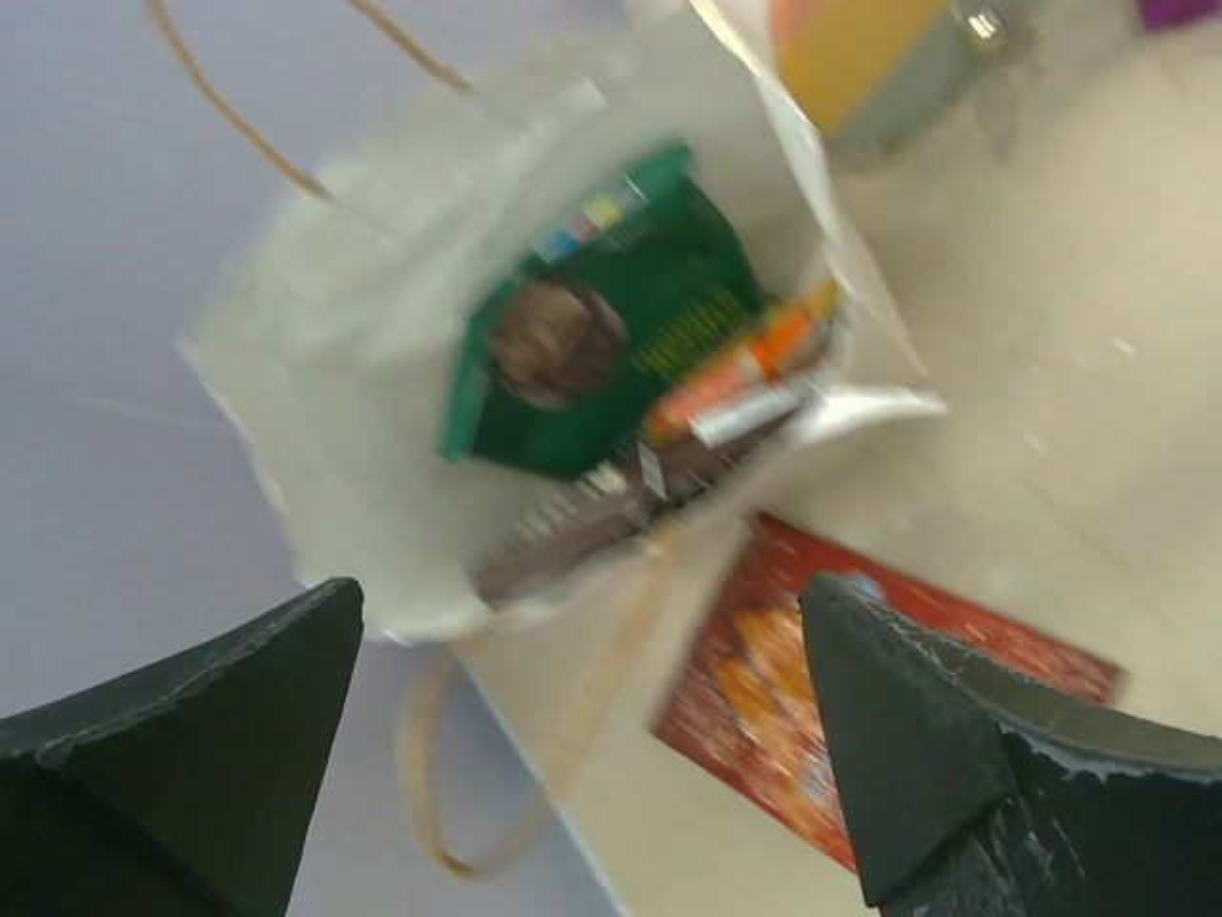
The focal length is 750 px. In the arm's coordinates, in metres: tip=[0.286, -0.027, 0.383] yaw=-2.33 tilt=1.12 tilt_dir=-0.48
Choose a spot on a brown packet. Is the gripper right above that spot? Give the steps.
Brown packet: at (571, 545)
Going straight down, the gripper lands at: (892, 613)
Error right in the image ≈ -0.079 m
Error up in the image ≈ 0.024 m
Image right, in the arm's axes = (cos(yaw), sin(yaw)) = (cos(-2.33), sin(-2.33)) = (-0.688, -0.725)
Image up, in the arm's axes = (-sin(yaw), cos(yaw)) = (0.725, -0.688)
Move = error right · image right + error up · image up = -0.079 · (-0.688, -0.725) + 0.024 · (0.725, -0.688) = (0.072, 0.041) m
Target = tip + move = (0.286, -0.027) + (0.072, 0.041) = (0.358, 0.014) m
Length of the move = √(0.072² + 0.041²) = 0.083 m
Lined up (within 0.02 m)? 0.083 ≥ 0.02, so no
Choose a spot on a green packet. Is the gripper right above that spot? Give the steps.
Green packet: at (611, 323)
Going straight down, the gripper lands at: (892, 613)
Error right in the image ≈ -0.123 m
Error up in the image ≈ 0.166 m
Image right, in the arm's axes = (cos(yaw), sin(yaw)) = (cos(-2.33), sin(-2.33)) = (-0.688, -0.725)
Image up, in the arm's axes = (-sin(yaw), cos(yaw)) = (0.725, -0.688)
Move = error right · image right + error up · image up = -0.123 · (-0.688, -0.725) + 0.166 · (0.725, -0.688) = (0.205, -0.025) m
Target = tip + move = (0.286, -0.027) + (0.205, -0.025) = (0.491, -0.052) m
Length of the move = √(0.205² + (-0.025)²) = 0.207 m
Lined up (within 0.02 m)? 0.207 ≥ 0.02, so no
